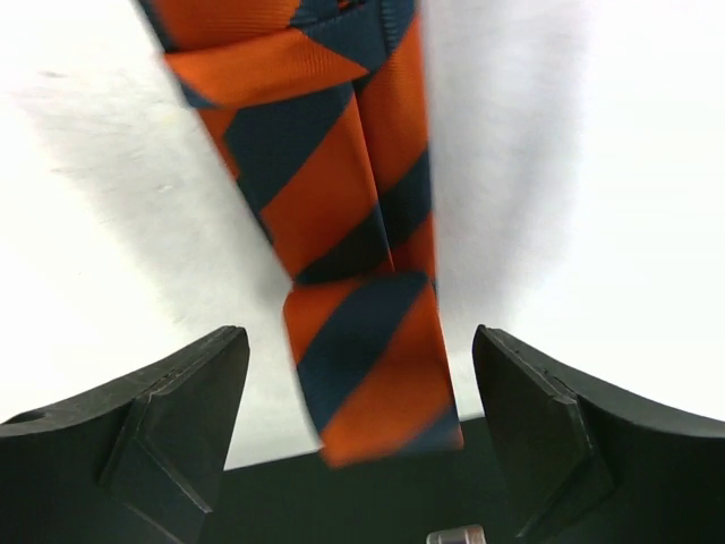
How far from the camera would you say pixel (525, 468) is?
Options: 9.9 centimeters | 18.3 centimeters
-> 9.9 centimeters
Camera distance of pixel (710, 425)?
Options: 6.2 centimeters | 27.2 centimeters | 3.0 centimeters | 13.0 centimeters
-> 6.2 centimeters
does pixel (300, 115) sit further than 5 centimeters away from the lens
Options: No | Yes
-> Yes
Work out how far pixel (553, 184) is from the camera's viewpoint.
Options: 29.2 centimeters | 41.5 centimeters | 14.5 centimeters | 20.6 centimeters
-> 14.5 centimeters
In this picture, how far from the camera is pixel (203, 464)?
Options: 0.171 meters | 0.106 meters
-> 0.106 meters
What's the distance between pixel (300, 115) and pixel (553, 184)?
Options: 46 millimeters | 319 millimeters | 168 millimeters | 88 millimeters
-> 88 millimeters
